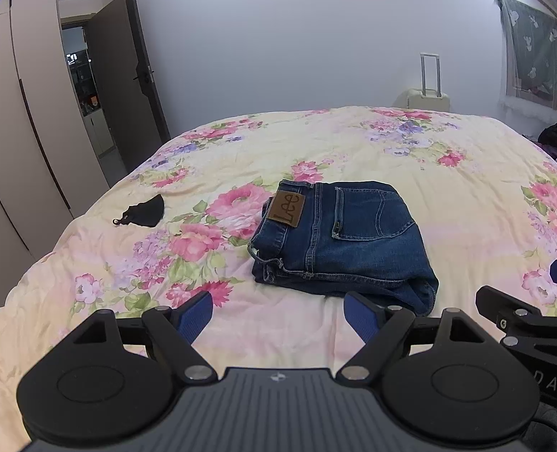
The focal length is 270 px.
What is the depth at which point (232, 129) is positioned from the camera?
110.0 cm

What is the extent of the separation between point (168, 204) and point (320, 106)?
1.92 metres

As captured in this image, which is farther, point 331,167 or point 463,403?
point 331,167

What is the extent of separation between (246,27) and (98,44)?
5.275 ft

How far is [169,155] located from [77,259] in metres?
0.56

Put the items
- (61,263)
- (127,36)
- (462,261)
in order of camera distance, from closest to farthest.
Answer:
(462,261), (61,263), (127,36)

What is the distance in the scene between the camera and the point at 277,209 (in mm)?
455

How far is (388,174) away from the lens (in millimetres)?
606

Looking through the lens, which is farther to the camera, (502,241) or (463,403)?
(502,241)

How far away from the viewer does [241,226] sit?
0.52 m

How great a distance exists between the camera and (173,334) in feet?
0.25

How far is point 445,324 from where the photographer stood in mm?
76

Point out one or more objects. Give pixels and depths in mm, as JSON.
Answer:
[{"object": "cream suitcase", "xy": [425, 96], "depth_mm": 1697}, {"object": "floral bedspread", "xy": [348, 154], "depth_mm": 723}]

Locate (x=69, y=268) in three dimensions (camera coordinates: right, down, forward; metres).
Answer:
(-0.473, 0.093, 0.465)

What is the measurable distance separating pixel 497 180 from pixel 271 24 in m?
2.12

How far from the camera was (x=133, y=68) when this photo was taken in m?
1.91

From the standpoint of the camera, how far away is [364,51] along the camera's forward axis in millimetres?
1777

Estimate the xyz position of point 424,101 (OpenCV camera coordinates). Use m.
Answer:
(1.144, -0.988, 1.716)
